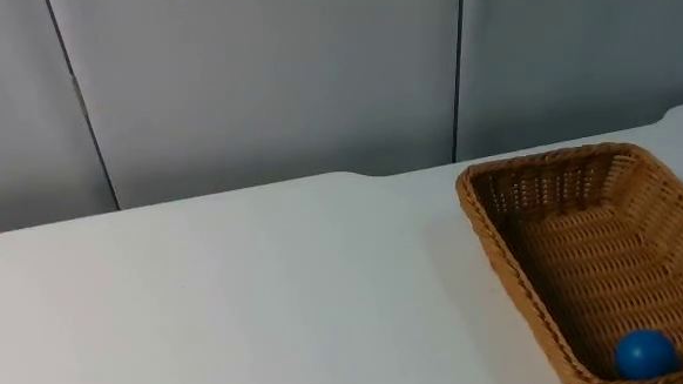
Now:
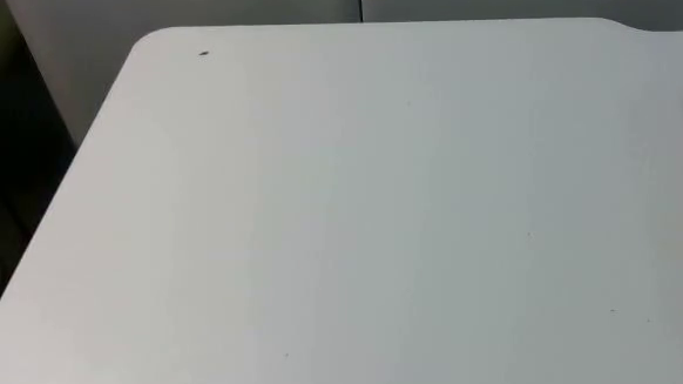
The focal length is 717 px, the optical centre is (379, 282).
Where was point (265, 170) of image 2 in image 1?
out of view
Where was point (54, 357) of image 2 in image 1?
out of view
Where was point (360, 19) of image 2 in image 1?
[117, 207]
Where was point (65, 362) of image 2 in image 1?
out of view
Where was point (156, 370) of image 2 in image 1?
out of view
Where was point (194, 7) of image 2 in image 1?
out of view
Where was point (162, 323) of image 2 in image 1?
out of view
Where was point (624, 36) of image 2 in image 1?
[364, 185]
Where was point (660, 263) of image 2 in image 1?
out of view
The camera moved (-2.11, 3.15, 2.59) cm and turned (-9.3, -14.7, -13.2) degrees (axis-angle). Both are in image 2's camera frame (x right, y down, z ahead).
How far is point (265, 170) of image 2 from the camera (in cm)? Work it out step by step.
Match in image 1: out of view, so can't triangulate
Estimated depth ~ 59.6 cm
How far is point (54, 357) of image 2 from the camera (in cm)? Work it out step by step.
Match in image 1: out of view, so can't triangulate
Estimated depth ~ 47.5 cm
